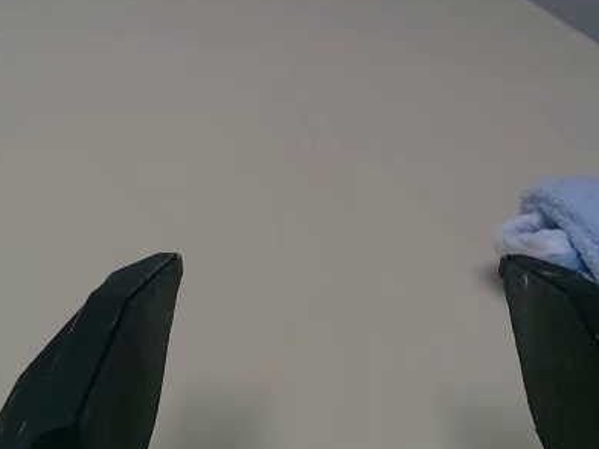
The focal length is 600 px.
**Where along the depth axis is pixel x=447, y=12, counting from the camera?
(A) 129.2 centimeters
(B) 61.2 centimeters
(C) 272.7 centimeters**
(B)

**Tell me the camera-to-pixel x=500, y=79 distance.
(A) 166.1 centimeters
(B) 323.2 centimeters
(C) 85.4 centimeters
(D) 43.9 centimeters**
(D)

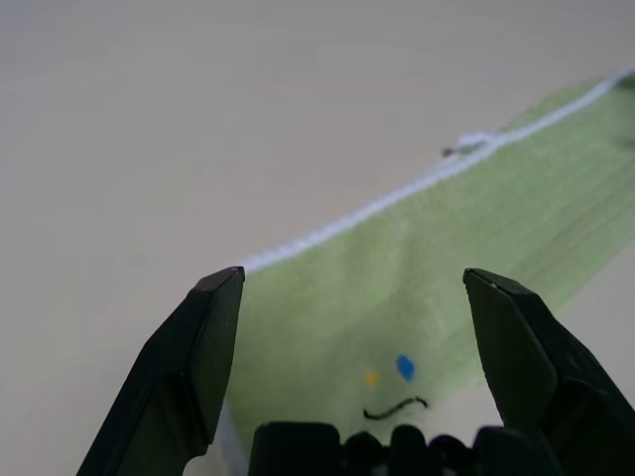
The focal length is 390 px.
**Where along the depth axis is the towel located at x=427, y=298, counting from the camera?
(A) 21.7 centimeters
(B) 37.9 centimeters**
(A)

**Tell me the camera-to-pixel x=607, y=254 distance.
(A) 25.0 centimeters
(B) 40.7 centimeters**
(A)

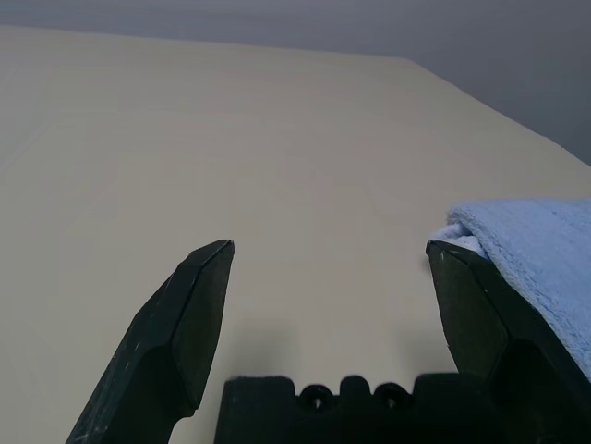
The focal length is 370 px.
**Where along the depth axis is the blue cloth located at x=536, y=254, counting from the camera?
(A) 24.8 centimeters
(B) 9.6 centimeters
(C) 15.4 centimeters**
(C)

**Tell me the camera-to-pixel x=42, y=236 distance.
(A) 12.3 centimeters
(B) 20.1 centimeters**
(B)

